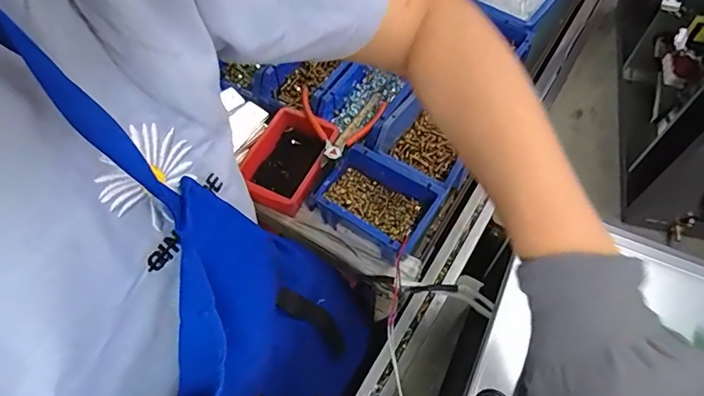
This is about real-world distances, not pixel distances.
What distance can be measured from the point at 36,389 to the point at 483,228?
0.588 meters

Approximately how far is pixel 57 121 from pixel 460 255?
552mm

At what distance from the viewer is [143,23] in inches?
8.06

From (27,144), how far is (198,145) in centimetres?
8.1

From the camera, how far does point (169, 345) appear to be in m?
0.257

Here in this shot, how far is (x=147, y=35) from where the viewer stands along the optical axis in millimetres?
207

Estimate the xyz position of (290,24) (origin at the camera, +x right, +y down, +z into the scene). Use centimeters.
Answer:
(-3.4, -9.6, 26.2)

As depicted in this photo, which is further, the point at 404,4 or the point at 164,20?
the point at 404,4

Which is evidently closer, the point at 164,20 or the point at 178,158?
the point at 164,20

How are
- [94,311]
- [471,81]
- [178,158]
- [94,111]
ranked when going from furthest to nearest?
[471,81] → [178,158] → [94,311] → [94,111]

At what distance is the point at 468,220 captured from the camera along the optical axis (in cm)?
68.3

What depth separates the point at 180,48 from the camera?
22.1 cm

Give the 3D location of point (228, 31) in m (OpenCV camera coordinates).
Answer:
(-0.064, -0.086, 0.245)

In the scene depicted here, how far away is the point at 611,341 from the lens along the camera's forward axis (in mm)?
220

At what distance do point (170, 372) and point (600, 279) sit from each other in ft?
0.765

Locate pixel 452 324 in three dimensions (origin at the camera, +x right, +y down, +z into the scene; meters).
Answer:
(0.129, 0.162, 0.607)

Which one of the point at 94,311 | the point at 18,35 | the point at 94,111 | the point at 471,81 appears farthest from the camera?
the point at 471,81

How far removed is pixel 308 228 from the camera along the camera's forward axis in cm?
64.9

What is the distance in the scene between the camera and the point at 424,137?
0.703 metres

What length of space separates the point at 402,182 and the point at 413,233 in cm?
7.0

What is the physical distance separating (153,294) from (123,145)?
0.275 ft

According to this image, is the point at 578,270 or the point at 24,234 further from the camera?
the point at 578,270

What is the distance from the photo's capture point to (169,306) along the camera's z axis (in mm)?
250
